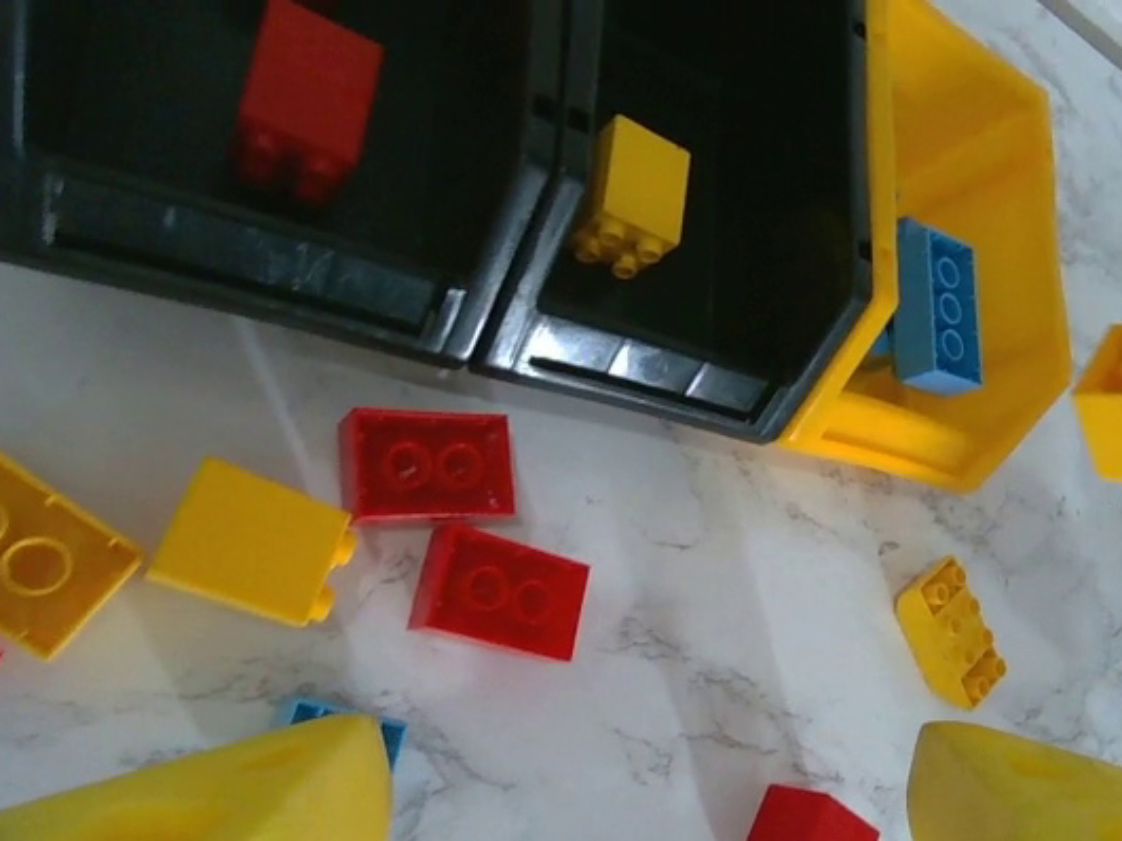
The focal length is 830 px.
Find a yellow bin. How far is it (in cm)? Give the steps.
Location: (962, 132)
Edge pixels: (911, 475), (994, 56)
Size in the image = √((994 − 911)² + (475 − 56)²) = 427 px
Actual size ≈ 18.3 cm
Distance = focal length × actual size / size in the image = 830 × 18.3 / 427 = 35.6 cm
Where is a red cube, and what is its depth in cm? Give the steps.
Location: (491, 590)
Edge pixels: (420, 573), (581, 607)
Size in the image = √((581 − 420)² + (607 − 573)²) = 165 px
Actual size ≈ 5.1 cm
Distance = focal length × actual size / size in the image = 830 × 5.1 / 165 = 25.7 cm
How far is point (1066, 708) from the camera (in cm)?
43.9
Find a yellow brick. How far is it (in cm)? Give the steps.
Location: (256, 548)
Edge pixels: (178, 516), (327, 577)
Size in the image = √((327 − 178)² + (577 − 516)²) = 161 px
Actual size ≈ 3.8 cm
Distance = focal length × actual size / size in the image = 830 × 3.8 / 161 = 19.6 cm
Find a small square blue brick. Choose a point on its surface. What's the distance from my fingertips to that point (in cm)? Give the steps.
Where the fingertips would meet: at (649, 761), depth ≈ 9.5 cm
Small square blue brick: at (937, 349), depth ≈ 33.5 cm
Ahead = object depth − fingertip depth = 33.5 − 9.5 = 24.0 cm
Right of the fingertips ≈ 11.9 cm
Down from the fingertips ≈ -9.2 cm
Distance = √(ahead² + right² + down²) = √(24.0² + 11.9² + (-9.2)²) = 28.3 cm
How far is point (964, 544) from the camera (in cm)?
41.3
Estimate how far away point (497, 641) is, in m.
0.245
